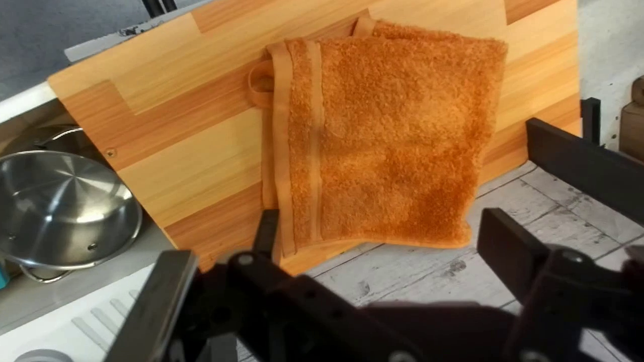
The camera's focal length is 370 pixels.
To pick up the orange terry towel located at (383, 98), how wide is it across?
7.1 in
